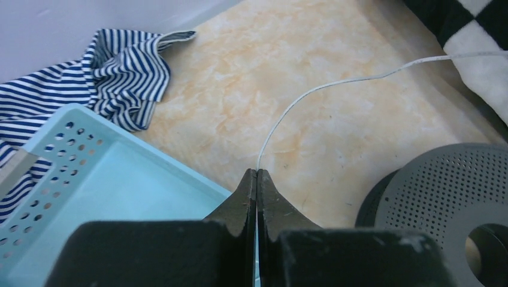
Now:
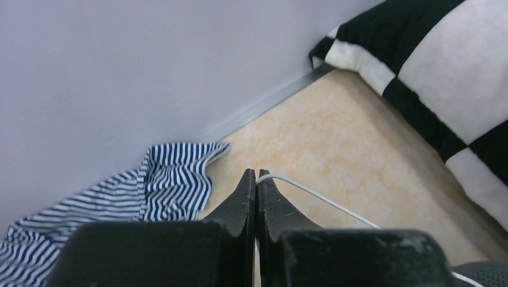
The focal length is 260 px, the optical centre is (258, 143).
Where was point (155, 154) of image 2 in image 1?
[107, 40]
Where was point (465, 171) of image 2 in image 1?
[466, 51]
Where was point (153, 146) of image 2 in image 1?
[103, 30]
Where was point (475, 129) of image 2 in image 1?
out of view
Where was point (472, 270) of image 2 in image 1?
[453, 152]
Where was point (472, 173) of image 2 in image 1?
[473, 53]
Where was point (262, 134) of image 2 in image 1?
[234, 24]
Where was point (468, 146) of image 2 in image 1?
[474, 17]
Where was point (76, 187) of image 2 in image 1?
[12, 70]
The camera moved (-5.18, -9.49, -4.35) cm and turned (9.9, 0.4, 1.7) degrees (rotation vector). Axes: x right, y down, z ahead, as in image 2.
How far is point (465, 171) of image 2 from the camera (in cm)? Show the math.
In image 1: (466, 51)
Lens distortion: small
Without the rotation = (466, 51) rotated by (-9.9, -0.4, -1.7) degrees = (452, 94)
Parallax in y = 94 − 171 = -77 px
Pixels from centre = 94 − 143 = -49 px
Depth = (focal length × move down − pixels from centre × move ahead) ÷ parallax = (260 × (-9.49) − (-49) × (-4.35)) ÷ (-77) = (-2467.4 − 213.15) ÷ (-77) = -2680.55 ÷ (-77) = 34.8 cm
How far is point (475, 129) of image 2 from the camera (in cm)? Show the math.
In image 1: out of view, so can't triangulate
Estimated depth ≈ 32.6 cm
